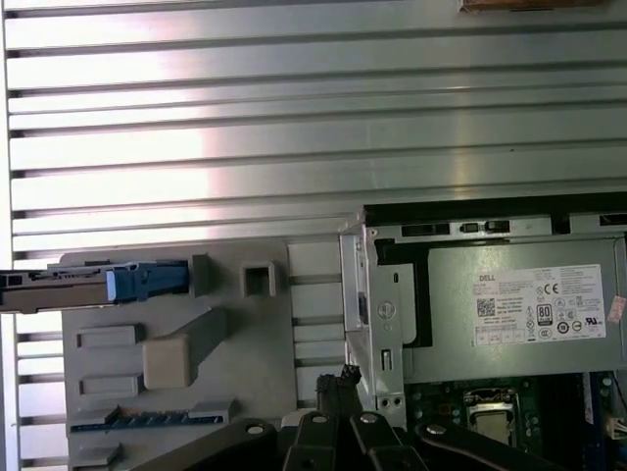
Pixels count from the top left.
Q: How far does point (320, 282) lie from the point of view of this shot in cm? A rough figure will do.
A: 38 cm
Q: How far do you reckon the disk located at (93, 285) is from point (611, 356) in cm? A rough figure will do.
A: 30 cm
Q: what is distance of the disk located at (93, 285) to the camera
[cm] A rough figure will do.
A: 22 cm
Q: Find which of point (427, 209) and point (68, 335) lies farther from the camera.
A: point (68, 335)
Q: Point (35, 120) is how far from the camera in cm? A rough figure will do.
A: 38 cm
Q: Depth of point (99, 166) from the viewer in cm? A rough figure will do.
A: 38 cm
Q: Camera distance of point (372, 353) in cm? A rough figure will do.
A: 21 cm
